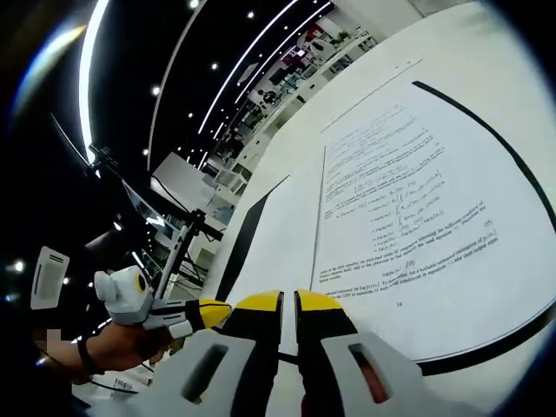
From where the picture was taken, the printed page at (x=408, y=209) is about 10.8 centimeters away.
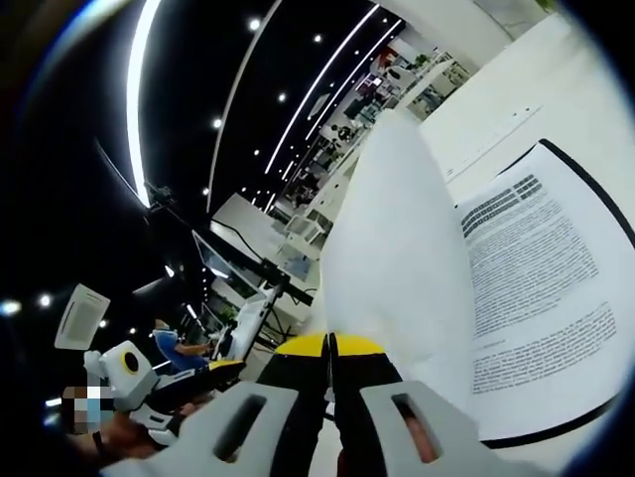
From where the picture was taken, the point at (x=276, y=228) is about 390.0 centimeters away.
